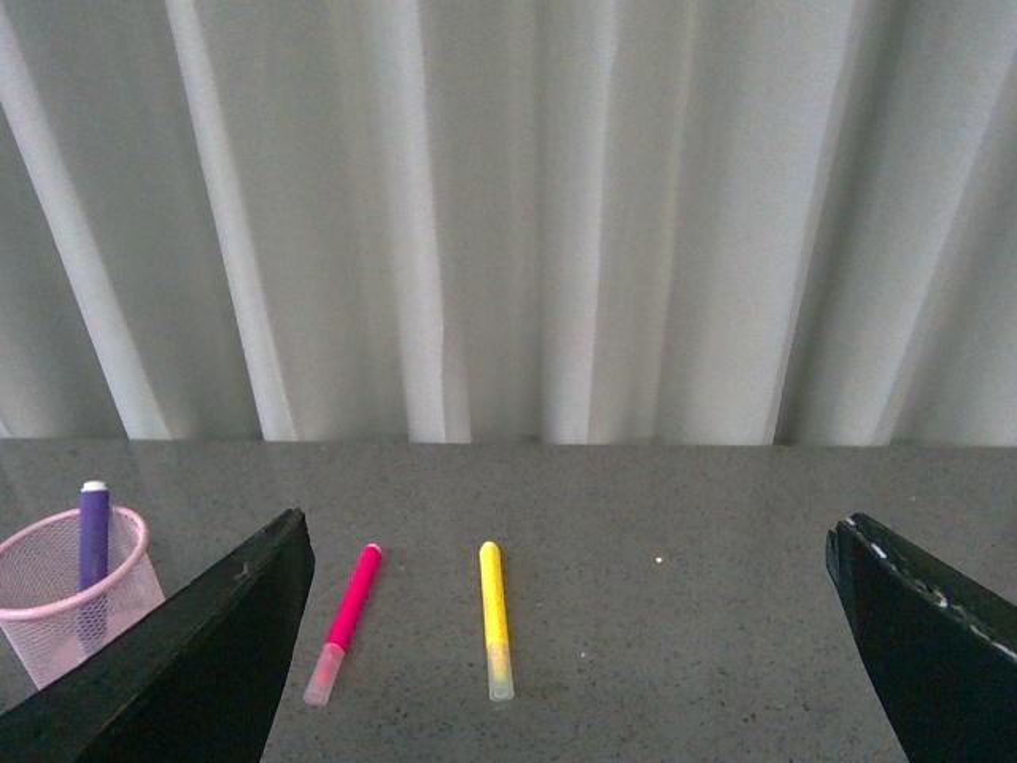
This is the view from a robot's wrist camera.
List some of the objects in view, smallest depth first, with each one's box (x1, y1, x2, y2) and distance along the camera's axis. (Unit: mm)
pink mesh cup: [0, 507, 165, 688]; 333 mm
purple marker: [78, 480, 110, 655]; 369 mm
pink marker: [304, 544, 381, 706]; 391 mm
yellow marker: [478, 542, 513, 701]; 424 mm
gray curtain: [0, 0, 1017, 445]; 555 mm

